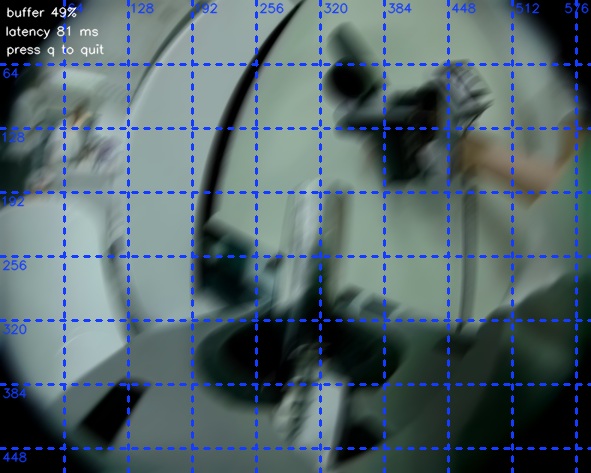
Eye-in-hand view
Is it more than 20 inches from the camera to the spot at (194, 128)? no
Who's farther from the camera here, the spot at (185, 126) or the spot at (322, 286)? the spot at (185, 126)
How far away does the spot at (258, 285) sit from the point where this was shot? 24.0 inches
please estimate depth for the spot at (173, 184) 9.9 inches
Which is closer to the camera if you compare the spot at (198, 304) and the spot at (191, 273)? the spot at (191, 273)
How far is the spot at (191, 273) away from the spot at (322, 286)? 18.0 inches
